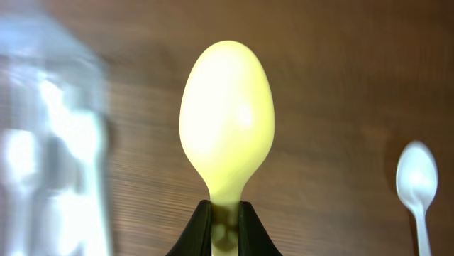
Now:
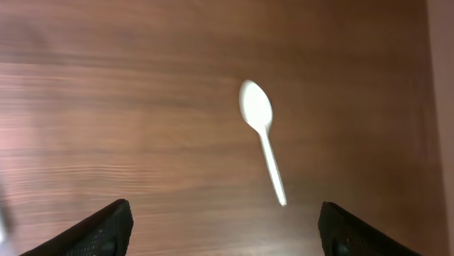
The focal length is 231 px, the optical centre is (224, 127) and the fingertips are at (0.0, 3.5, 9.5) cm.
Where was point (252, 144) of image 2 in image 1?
[401, 225]
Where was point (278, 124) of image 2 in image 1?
[440, 207]
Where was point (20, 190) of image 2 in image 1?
[129, 217]
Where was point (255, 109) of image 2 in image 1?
[415, 183]
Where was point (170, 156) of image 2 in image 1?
[290, 217]
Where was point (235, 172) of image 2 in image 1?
out of view
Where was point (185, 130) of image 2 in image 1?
[314, 188]
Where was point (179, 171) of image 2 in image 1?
[297, 236]
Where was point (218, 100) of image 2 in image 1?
[362, 158]
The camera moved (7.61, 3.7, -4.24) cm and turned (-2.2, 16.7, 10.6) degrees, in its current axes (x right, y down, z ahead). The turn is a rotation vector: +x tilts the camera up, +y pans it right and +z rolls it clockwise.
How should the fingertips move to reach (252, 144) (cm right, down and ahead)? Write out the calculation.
In image 1: (401, 225)
Lens distortion: small
Corrected for the turn = (401, 225) rotated by (2.2, -16.7, -10.6) degrees = (321, 178)
Disparity in x = 321 − 252 = 69 px
Pixels from centre = 321 − 224 = 97 px
Depth = (focal length × move right − pixels from centre × move ahead) / disparity = (231 × 7.61 − 97 × (-4.24)) / 69 = (1757.91 − (-411.28)) / 69 = 2169.19 / 69 = 31.4 cm
Right of the camera = (x − centre x) × depth / focal length = (252 − 224) × 31.4 / 231 = 3.8 cm
Down from the camera = (y − centre y) × depth / focal length = (144 − 127) × 31.4 / 231 = 2.3 cm
From the fingertips = (right, down, depth) − fingertips = (3.8, 2.3, 31.4) − (0.0, 3.5, 9.5) = (3.8, -1.2, 21.9) cm
Is that point where the fingertips would close? no
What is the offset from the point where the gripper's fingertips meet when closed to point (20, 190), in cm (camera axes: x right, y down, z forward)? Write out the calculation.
In image 1: (129, 217)
Lens distortion: small
Corrected for the turn = (129, 217) rotated by (2.2, -16.7, -10.6) degrees = (62, 247)
Disparity in y = 247 − 190 = 57 px
Pixels from centre = 247 − 127 = 120 px
Depth = (focal length × move down − pixels from centre × move ahead) / disparity = (231 × 3.7 − 120 × (-4.24)) / 57 = (854.7 − (-508.8)) / 57 = 1363.5 / 57 = 23.9 cm
Right of the camera ≈ -21.5 cm
Down from the camera ≈ 6.6 cm
From the fingertips = (right, down, depth) − fingertips = (-21.5, 6.6, 23.9) − (0.0, 3.5, 9.5) = (-21.5, 3.1, 14.4) cm
Is that point where the fingertips would close? no
